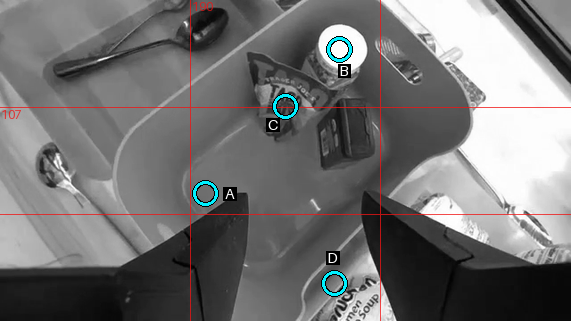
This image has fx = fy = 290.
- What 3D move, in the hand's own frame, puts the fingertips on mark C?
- left: 0.010 m, up: 0.002 m, forward: 0.196 m
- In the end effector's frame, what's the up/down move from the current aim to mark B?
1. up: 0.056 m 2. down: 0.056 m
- 1
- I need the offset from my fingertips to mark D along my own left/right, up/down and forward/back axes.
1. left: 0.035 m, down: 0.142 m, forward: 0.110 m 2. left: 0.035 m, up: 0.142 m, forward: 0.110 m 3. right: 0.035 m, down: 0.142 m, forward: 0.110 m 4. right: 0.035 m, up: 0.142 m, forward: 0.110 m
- 3
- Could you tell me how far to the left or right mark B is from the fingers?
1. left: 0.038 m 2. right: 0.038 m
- 2
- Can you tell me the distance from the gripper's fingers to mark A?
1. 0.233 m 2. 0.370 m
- 1
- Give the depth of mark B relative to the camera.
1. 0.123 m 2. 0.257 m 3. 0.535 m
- 2
